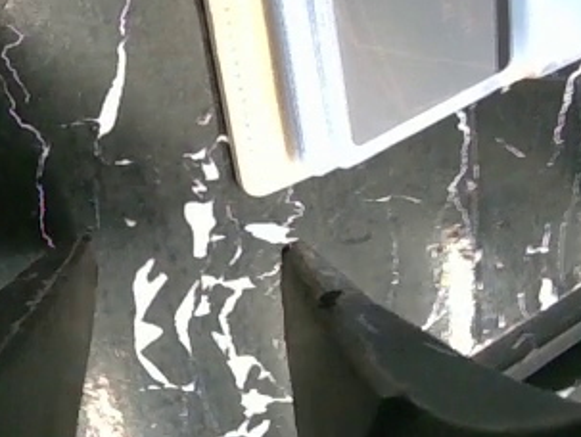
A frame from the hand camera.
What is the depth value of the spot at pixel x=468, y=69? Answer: 18.4 centimeters
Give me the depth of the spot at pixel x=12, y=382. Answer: 9.6 centimeters
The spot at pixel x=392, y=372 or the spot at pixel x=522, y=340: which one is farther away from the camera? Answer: The spot at pixel x=522, y=340
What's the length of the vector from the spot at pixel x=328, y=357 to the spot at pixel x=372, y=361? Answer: 2.5 centimeters
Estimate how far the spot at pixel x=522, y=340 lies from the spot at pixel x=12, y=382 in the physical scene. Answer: 21.0 centimeters
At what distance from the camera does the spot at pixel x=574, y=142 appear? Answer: 24.1 centimeters
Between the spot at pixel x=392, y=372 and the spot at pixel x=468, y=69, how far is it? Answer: 11.3 centimeters
